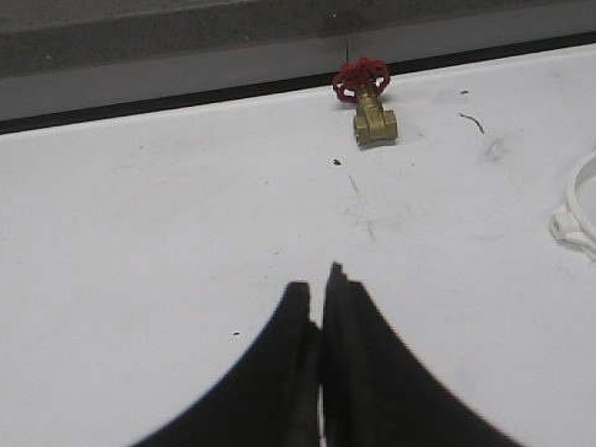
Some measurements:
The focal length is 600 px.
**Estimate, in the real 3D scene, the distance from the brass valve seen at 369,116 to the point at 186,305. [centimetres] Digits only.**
21.0

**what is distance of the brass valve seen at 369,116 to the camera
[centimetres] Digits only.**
48.8

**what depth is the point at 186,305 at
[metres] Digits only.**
0.404

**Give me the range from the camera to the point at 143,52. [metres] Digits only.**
0.521

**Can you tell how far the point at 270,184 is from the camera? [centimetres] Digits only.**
47.9

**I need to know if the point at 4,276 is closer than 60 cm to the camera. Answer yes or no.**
yes

